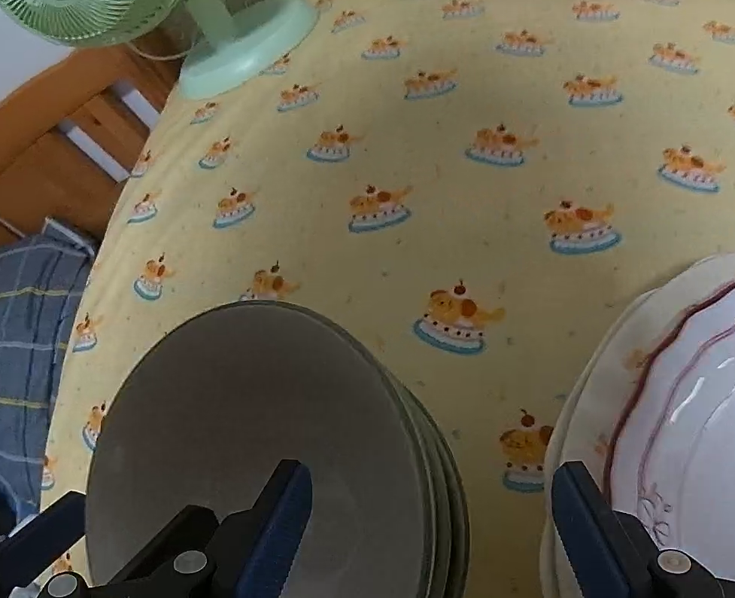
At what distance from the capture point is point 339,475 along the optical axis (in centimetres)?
10.9

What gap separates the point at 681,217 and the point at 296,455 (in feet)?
0.73

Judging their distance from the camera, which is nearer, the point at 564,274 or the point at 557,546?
the point at 557,546

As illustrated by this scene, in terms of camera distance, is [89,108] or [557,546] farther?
[89,108]

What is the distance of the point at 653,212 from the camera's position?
0.21 m

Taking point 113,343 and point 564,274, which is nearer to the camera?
point 564,274

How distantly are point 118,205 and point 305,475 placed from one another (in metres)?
0.40

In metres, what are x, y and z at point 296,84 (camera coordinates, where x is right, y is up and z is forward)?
(-0.067, 0.190, 0.379)

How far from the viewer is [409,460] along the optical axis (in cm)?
9.7

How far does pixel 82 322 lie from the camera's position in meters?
0.34

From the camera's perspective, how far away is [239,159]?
35.4cm

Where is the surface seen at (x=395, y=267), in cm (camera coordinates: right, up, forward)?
(1.5, 1.7, 25.1)

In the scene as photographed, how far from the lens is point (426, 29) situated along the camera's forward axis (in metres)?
0.36

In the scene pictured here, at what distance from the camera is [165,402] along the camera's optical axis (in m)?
0.14

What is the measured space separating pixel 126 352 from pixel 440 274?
0.760ft

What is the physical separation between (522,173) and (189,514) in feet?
0.77

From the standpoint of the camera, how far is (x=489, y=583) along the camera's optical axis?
0.16 m
